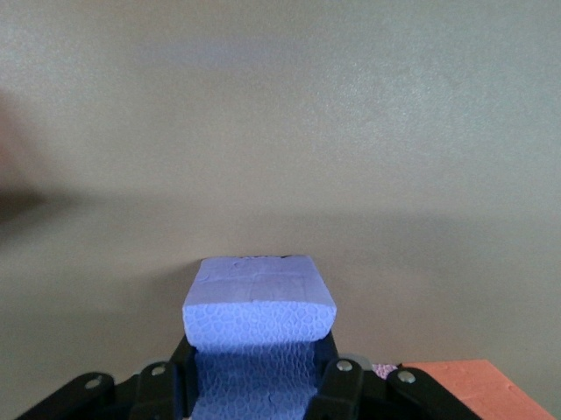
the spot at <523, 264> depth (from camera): 8.4 inches
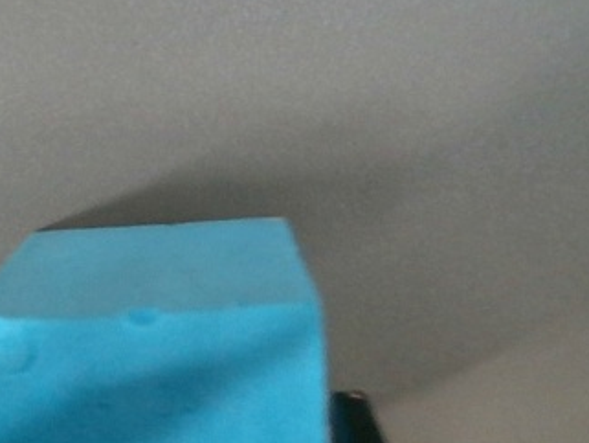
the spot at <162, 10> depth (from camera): 6.3 inches
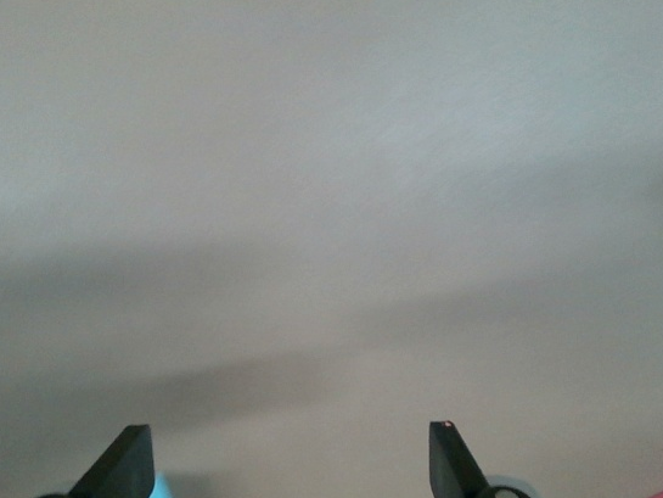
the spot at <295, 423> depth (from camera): 12.2 inches
